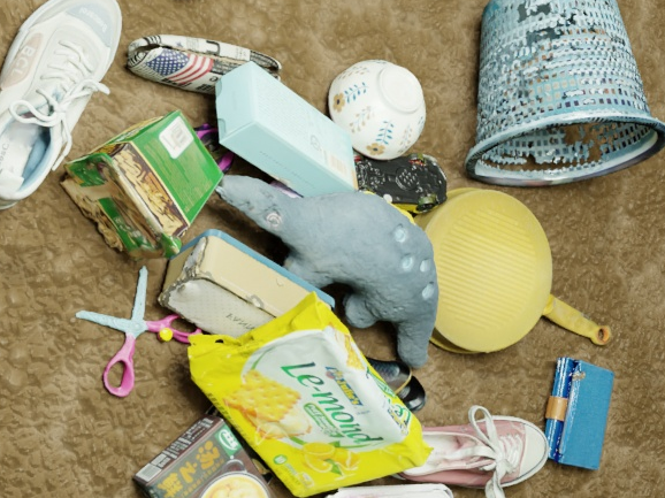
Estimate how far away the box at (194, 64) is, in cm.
106.0
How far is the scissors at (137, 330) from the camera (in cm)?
105.2
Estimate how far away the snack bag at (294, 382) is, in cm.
106.2
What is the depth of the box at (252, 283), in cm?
106.8
